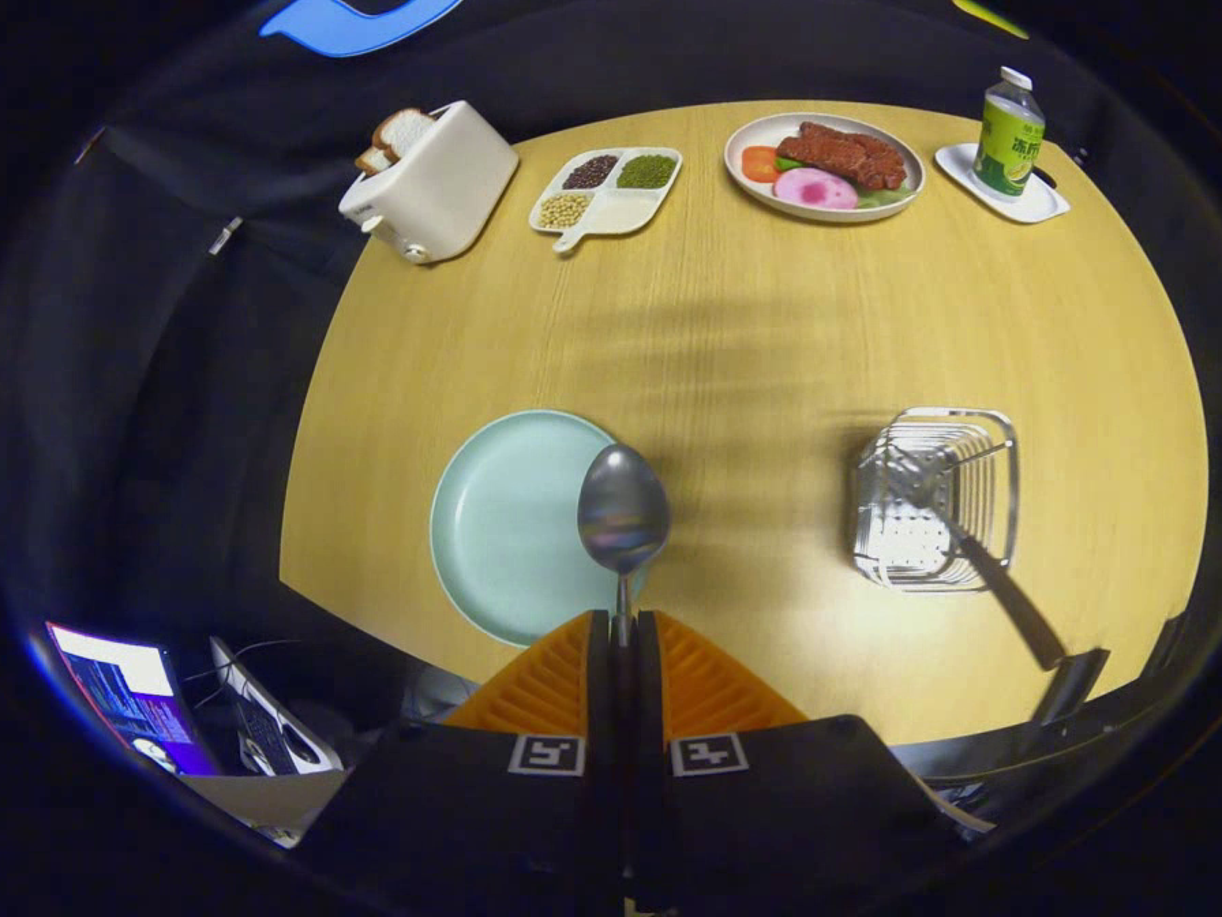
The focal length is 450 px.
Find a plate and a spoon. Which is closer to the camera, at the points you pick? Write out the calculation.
Plate: pixel (760, 134), depth: about 36.3 cm
Spoon: pixel (621, 509), depth: about 14.7 cm
Comparison: 14.7 < 36.3
Closer: spoon
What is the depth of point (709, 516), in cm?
29.9
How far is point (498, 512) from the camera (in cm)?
35.2
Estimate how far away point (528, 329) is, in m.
0.402
